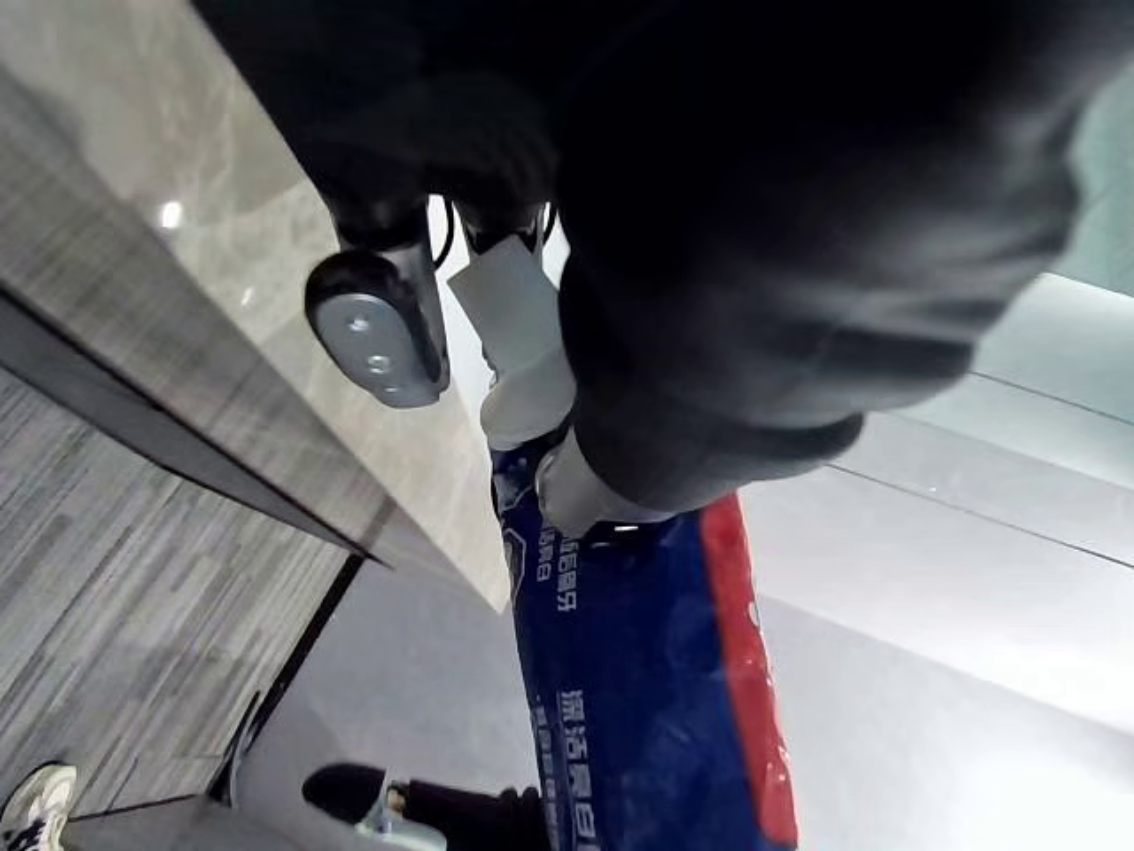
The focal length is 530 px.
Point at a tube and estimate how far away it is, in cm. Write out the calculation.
Pixel: (647, 658)
Edges: (521, 670), (761, 633)
Apparent size = √((761 - 521)² + (670 - 633)²) = 243 px
Real size ≈ 4.1 cm
Depth = focal length · real size / apparent size = 530 · 4.1 / 243 = 8.9 cm
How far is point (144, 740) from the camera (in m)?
1.216
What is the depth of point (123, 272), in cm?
14.9
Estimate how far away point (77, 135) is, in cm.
11.1
